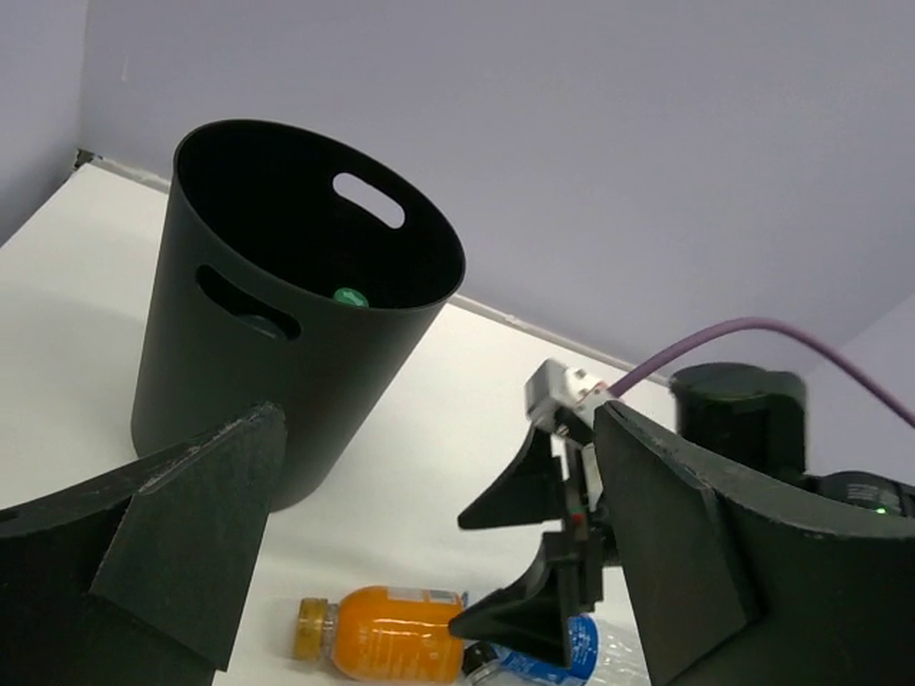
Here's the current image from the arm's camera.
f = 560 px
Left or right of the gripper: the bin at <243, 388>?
left

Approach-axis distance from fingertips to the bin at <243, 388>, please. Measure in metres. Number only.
0.116

